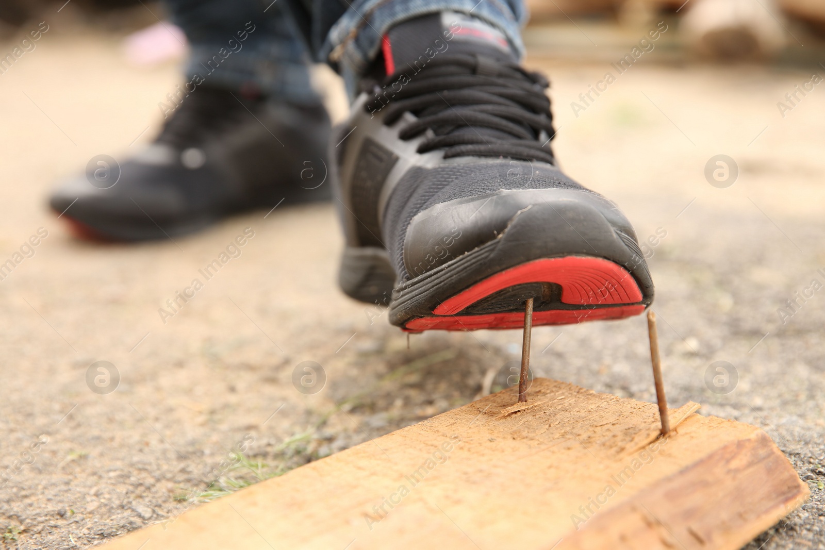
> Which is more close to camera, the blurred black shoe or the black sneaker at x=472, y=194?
The black sneaker
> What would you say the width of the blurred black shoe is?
About 4.1 inches
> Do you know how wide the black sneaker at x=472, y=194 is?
About 4.7 inches
